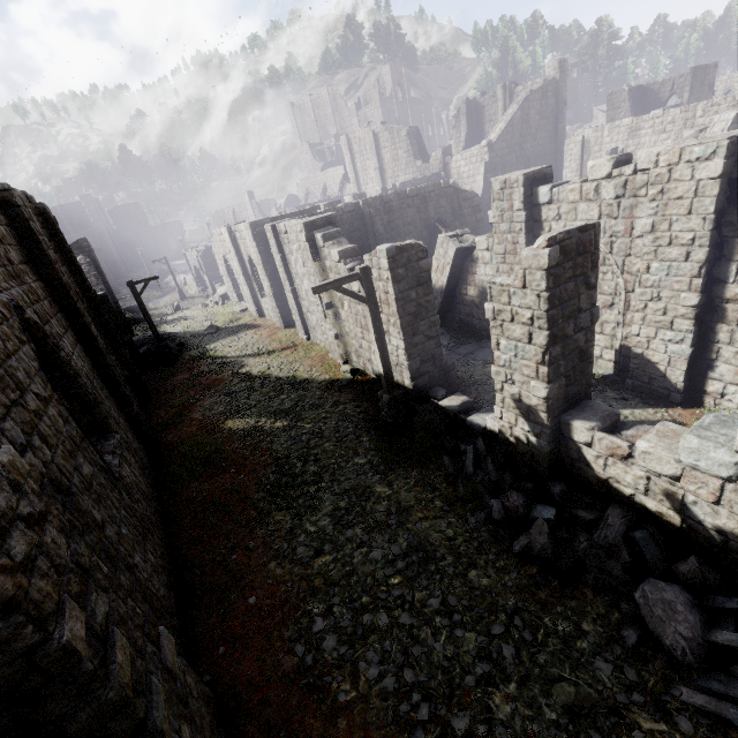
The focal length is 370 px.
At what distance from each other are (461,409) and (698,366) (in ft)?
19.0

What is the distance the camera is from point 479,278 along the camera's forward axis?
1439 cm

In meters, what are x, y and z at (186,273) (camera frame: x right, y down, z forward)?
(-27.60, -14.36, 55.72)

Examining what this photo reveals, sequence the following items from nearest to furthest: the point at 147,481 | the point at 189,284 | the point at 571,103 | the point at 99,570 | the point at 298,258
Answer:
the point at 99,570 < the point at 147,481 < the point at 298,258 < the point at 189,284 < the point at 571,103

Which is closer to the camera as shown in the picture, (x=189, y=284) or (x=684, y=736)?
(x=684, y=736)

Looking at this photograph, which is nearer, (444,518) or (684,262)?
(444,518)

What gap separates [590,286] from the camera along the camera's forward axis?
6.22m

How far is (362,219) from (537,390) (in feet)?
51.7

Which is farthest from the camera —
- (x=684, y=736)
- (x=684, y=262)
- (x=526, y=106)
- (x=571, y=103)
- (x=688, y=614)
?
(x=571, y=103)

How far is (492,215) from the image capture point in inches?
481

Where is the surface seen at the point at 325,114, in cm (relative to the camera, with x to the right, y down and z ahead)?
(-778, -4574, 6638)

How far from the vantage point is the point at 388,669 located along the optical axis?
17.7ft

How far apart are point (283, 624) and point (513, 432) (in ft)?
18.5

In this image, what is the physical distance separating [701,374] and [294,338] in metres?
17.2

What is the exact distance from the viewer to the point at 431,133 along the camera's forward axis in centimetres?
7438

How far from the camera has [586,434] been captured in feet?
21.4

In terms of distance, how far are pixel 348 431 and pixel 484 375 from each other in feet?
17.1

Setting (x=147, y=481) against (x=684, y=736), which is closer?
(x=684, y=736)

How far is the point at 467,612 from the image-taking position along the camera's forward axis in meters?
5.92

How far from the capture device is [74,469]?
17.6 ft

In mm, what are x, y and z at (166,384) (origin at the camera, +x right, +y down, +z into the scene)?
(-9906, 762, 18062)

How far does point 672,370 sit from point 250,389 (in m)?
14.1

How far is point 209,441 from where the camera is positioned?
1148 cm
